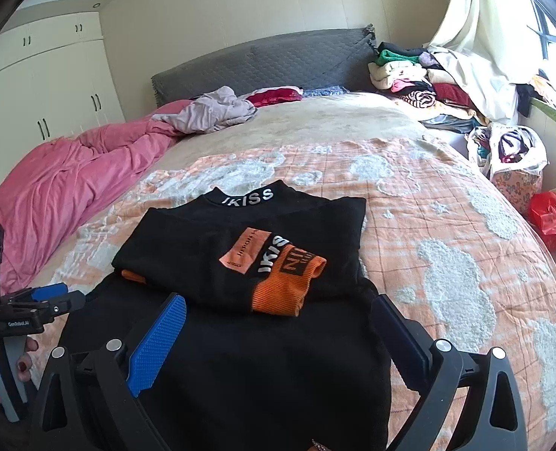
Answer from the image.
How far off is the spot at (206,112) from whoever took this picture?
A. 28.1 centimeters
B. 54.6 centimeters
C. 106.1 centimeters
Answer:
C. 106.1 centimeters
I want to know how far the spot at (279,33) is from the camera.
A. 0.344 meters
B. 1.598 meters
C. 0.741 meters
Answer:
B. 1.598 meters
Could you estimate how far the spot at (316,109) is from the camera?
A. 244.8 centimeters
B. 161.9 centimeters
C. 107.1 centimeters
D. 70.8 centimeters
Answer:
C. 107.1 centimeters
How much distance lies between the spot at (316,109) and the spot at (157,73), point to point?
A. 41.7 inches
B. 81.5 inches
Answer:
B. 81.5 inches
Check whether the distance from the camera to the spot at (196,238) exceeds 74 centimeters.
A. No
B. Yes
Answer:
A. No
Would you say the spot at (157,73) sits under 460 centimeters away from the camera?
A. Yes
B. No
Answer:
A. Yes
